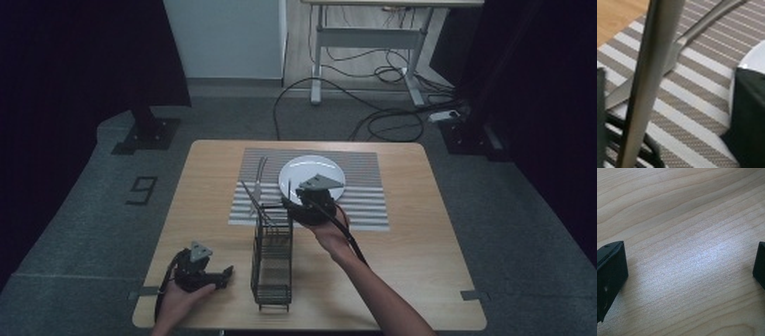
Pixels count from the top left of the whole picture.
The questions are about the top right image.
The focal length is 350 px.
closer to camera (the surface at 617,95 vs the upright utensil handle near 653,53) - The upright utensil handle near 653,53
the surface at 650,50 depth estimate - 8 centimetres
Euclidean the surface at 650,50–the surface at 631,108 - 2 centimetres
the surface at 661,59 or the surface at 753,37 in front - The surface at 661,59
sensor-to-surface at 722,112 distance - 29 centimetres
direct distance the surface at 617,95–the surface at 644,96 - 21 centimetres
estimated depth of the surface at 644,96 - 9 centimetres
